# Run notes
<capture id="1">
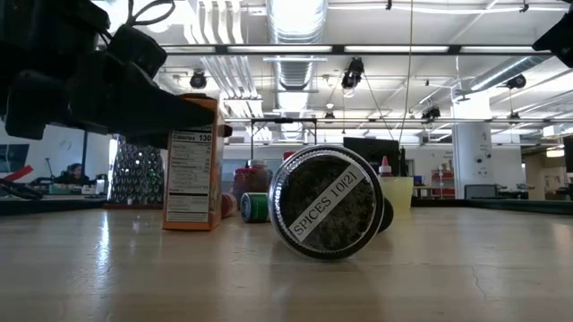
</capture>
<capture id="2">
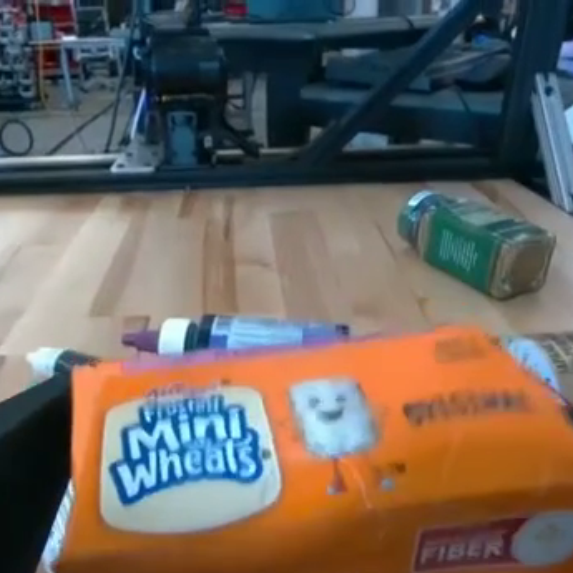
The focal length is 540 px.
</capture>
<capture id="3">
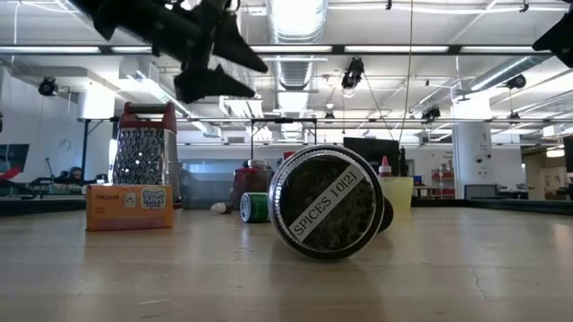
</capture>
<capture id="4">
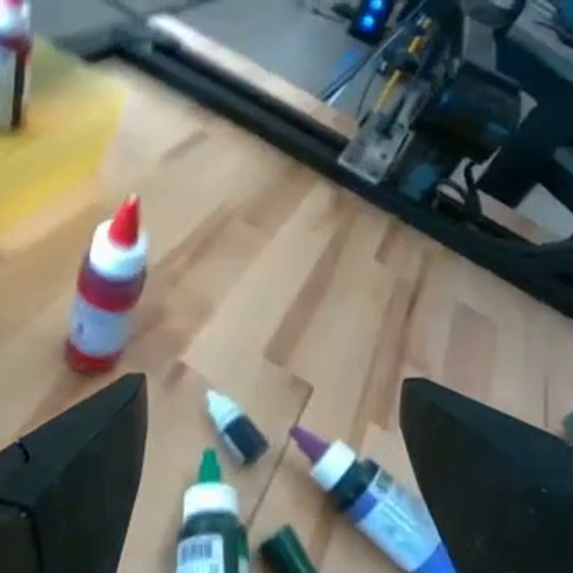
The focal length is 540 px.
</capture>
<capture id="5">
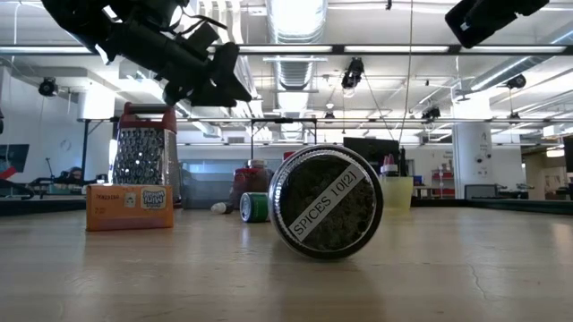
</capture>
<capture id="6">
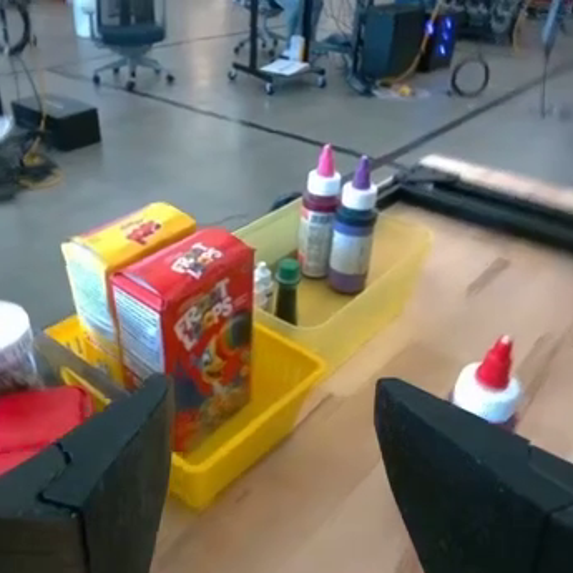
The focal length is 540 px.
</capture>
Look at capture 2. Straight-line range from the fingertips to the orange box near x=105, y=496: 5 centimetres.
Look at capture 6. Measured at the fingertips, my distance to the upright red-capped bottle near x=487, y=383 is 18 centimetres.
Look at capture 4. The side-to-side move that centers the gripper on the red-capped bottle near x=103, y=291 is 7 centimetres to the left.
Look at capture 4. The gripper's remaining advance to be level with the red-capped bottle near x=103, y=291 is 16 centimetres.
